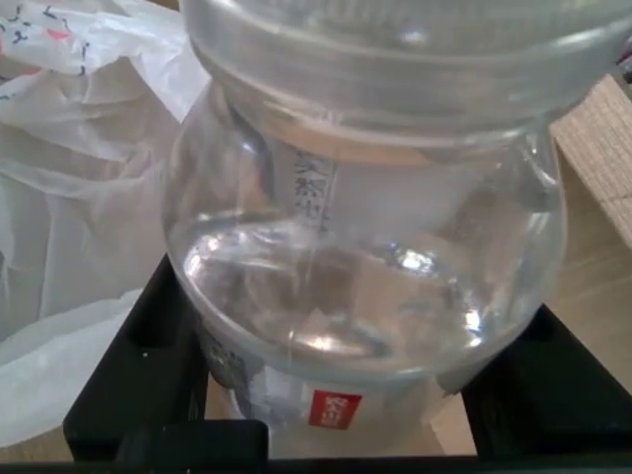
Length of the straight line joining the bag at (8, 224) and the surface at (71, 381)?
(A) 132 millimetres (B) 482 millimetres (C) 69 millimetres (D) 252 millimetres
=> A
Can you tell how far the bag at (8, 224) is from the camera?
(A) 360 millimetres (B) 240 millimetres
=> B
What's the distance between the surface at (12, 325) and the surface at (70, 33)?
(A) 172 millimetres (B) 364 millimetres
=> A
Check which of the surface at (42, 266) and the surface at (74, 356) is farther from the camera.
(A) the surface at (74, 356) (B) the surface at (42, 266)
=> B
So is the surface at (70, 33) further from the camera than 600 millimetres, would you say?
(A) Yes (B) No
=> B
